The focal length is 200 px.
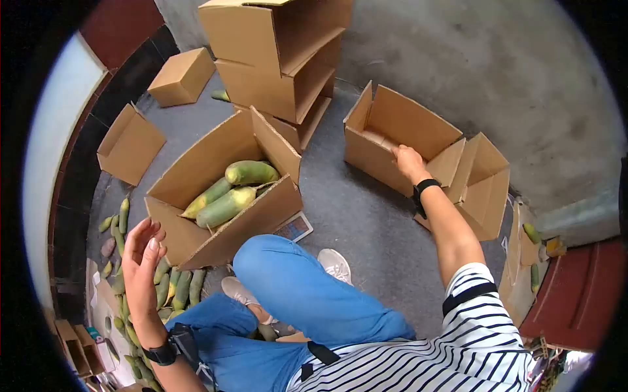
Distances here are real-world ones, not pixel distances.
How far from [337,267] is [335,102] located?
0.698 m

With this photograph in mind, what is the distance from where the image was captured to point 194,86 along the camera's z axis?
81.0cm

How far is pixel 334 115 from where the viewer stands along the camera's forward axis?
0.822m

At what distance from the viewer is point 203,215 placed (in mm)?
443

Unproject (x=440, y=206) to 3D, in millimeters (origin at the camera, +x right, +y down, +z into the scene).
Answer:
(208, 5, 335)

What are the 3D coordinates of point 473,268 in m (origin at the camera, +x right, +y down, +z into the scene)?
(0.204, 0.092, 0.218)

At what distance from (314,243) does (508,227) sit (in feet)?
3.253

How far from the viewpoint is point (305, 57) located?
1.360ft

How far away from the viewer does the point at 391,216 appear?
75.5 centimetres

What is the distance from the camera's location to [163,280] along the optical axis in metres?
0.567

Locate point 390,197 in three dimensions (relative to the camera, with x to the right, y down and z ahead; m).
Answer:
(0.246, -0.027, 0.777)

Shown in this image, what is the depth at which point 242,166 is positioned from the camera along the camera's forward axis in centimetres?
45.6

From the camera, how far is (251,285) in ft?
0.994

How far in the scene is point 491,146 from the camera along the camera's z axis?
54.3 centimetres

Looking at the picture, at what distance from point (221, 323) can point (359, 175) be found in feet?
2.275

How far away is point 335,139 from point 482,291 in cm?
74.6

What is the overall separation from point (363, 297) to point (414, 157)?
34.9 centimetres
